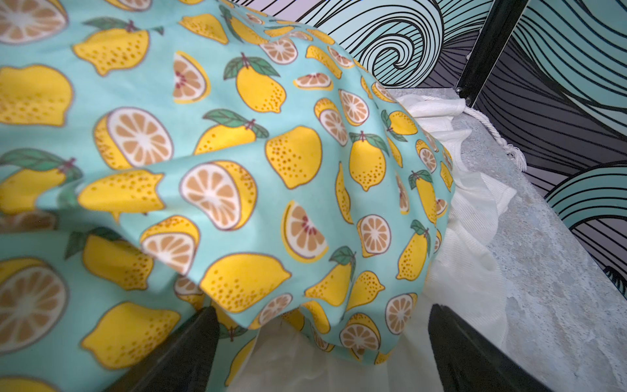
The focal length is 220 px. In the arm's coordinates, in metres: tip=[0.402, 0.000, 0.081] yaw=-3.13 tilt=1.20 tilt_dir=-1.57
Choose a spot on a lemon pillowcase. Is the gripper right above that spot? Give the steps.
Lemon pillowcase: pixel (237, 163)
Where the gripper would land: (312, 352)
Gap right in the image: about -0.029 m
Gap up in the image: about 0.029 m
Image right, in the arm's axes = (cos(yaw), sin(yaw)) = (cos(-3.13), sin(-3.13)) = (-1.000, -0.012)
Image up, in the arm's axes = (-sin(yaw), cos(yaw)) = (0.012, -1.000)
Move = gap right * image right + gap up * image up = -0.029 * (-1.000, -0.012) + 0.029 * (0.012, -1.000) = (0.029, -0.029) m
New position = tip + move = (0.402, 0.000) + (0.029, -0.029) = (0.431, -0.029) m
Distance to move = sqrt(0.029^2 + (-0.029)^2) = 0.041 m
Lined up (within 0.02 m)? 0.041 >= 0.02, so no
